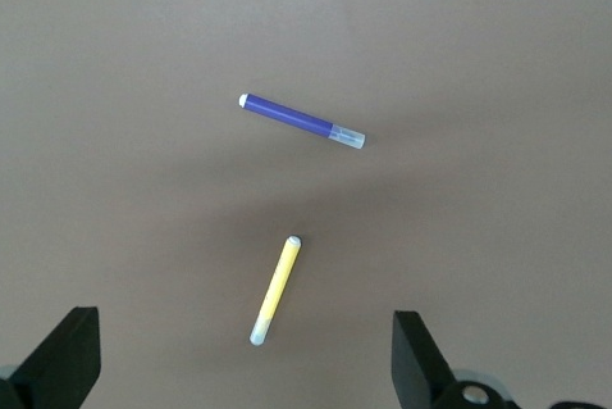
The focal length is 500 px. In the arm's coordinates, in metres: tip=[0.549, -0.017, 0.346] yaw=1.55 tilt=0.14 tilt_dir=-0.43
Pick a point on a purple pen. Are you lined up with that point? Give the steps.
Purple pen: at (304, 118)
Going straight down, the gripper lands at: (288, 120)
Gap right in the picture ≈ 0.017 m
Gap up in the picture ≈ 0.001 m
Picture right, in the arm's axes = (cos(yaw), sin(yaw)) = (cos(1.55), sin(1.55)) = (0.021, 1.000)
Picture up, in the arm's axes = (-sin(yaw), cos(yaw)) = (-1.000, 0.021)
Move = gap right × picture right + gap up × picture up = 0.017 × (0.021, 1.000) + 0.001 × (-1.000, 0.021) = (-0.001, 0.017) m
Goal = tip + move = (0.549, -0.017) + (-0.001, 0.017) = (0.548, 0.000) m
Distance to move = √((-0.001)² + 0.017²) = 0.017 m
Lined up (within 0.02 m)? 0.017 < 0.02, so yes
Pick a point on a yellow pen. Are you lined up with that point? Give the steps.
Yellow pen: at (275, 291)
Going straight down, the gripper lands at: (288, 120)
Gap right in the picture ≈ -0.016 m
Gap up in the picture ≈ -0.185 m
Picture right, in the arm's axes = (cos(yaw), sin(yaw)) = (cos(1.55), sin(1.55)) = (0.021, 1.000)
Picture up, in the arm's axes = (-sin(yaw), cos(yaw)) = (-1.000, 0.021)
Move = gap right × picture right + gap up × picture up = -0.016 × (0.021, 1.000) + (-0.185) × (-1.000, 0.021) = (0.185, -0.020) m
Goal = tip + move = (0.549, -0.017) + (0.185, -0.020) = (0.734, -0.037) m
Distance to move = √(0.185² + (-0.020)²) = 0.186 m
Lined up (within 0.02 m)? 0.186 ≥ 0.02, so no
